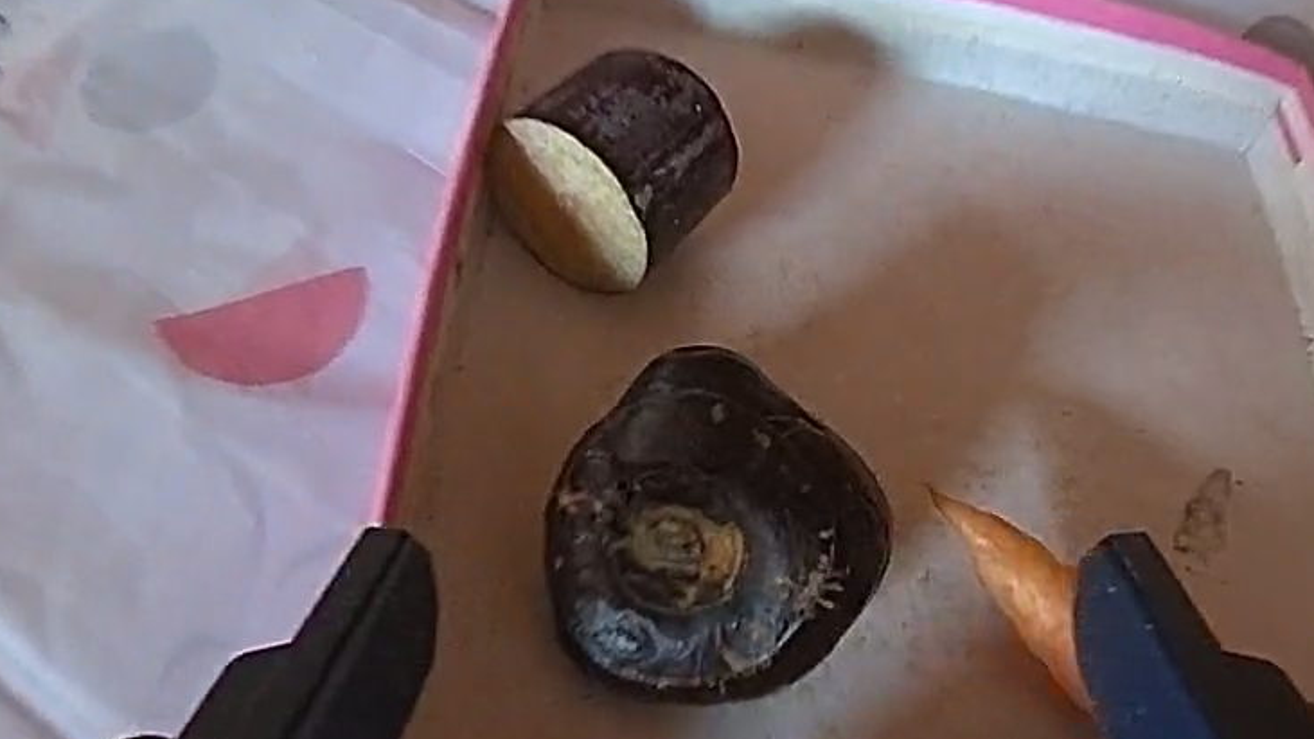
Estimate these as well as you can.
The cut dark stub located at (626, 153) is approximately 0.042 m in width.
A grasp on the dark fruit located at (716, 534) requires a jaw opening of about 0.044 m.
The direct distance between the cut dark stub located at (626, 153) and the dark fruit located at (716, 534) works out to 0.062 m.
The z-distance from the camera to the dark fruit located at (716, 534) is 0.145 m.
